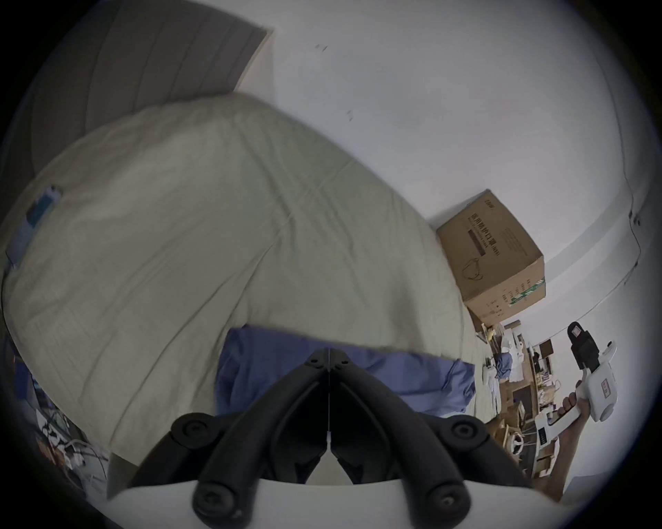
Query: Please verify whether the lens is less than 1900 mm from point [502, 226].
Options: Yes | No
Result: Yes
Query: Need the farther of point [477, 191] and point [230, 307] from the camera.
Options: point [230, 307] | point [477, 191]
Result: point [477, 191]
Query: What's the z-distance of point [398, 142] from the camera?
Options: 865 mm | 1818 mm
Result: 865 mm
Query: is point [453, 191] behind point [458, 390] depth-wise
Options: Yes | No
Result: Yes
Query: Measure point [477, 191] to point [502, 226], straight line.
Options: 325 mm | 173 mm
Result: 325 mm
